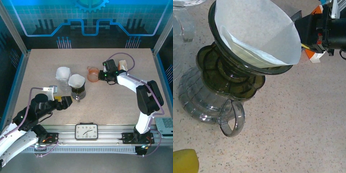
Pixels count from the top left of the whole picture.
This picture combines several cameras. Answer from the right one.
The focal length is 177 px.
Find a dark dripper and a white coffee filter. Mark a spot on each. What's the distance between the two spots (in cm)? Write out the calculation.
Dark dripper: pixel (234, 79), depth ~ 23.9 cm
White coffee filter: pixel (259, 27), depth ~ 22.5 cm
Offset across the image ~ 7.4 cm
Depth offset = 23.9 - 22.5 = 1.4 cm
Distance = sqrt(offset across the image**2 + depth offset**2) = sqrt(7.4**2 + 1.4**2) = 7.5 cm
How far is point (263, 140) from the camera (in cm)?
34.2
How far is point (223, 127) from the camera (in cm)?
28.1
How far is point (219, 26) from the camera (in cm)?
14.9
